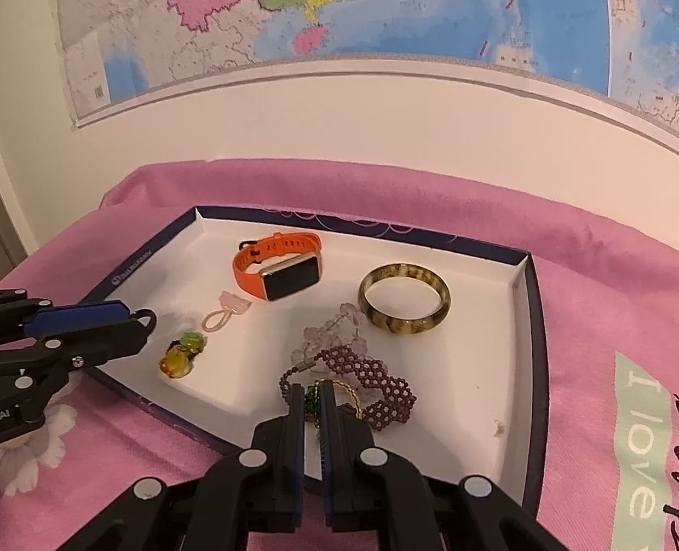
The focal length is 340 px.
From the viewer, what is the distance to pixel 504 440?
14.2 cm

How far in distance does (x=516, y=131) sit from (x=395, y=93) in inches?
4.49

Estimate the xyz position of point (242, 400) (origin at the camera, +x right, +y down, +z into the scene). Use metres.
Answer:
(-0.052, 0.068, 0.168)

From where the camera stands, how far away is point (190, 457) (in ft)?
0.46

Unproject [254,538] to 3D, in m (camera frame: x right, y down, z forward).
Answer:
(-0.035, 0.113, 0.109)

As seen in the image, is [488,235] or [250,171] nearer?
[488,235]

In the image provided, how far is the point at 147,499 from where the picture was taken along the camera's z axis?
0.05 meters

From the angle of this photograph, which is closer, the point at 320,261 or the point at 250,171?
the point at 320,261

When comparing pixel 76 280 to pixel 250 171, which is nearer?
pixel 76 280

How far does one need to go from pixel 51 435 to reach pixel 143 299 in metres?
0.13

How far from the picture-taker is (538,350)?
6.19 inches

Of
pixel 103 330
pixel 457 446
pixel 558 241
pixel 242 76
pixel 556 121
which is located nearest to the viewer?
pixel 103 330

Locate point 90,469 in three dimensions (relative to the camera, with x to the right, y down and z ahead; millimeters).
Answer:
(-138, 106, 125)

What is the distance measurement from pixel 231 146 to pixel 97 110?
1.018 ft

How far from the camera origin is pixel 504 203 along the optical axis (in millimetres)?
277

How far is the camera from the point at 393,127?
299mm

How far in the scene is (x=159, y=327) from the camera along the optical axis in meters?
0.21

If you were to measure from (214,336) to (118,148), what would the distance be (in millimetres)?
463

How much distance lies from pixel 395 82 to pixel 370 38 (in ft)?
0.16

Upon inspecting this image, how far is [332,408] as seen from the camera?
0.10 m

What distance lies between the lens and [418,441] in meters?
0.15

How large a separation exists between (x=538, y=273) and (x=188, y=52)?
1.430ft

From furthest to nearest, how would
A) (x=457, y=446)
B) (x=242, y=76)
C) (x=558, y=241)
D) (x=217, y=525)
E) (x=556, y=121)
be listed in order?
(x=242, y=76), (x=558, y=241), (x=556, y=121), (x=457, y=446), (x=217, y=525)
